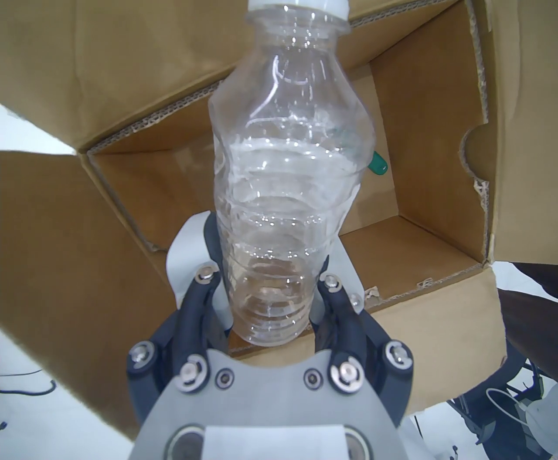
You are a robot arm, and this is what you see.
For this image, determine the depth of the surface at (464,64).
13.4 cm

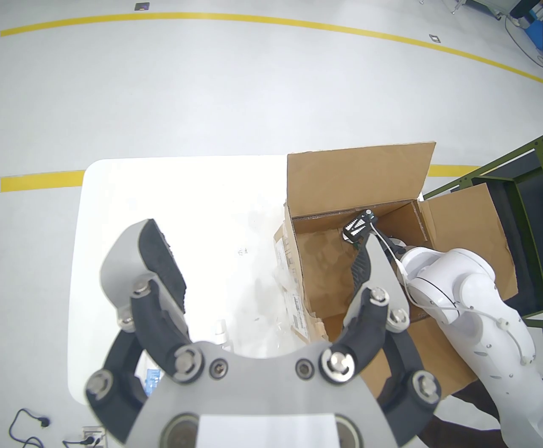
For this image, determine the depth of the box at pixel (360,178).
38.2 cm

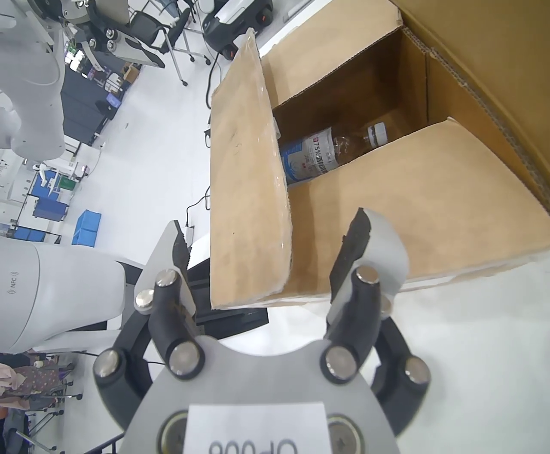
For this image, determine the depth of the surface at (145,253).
178.9 cm

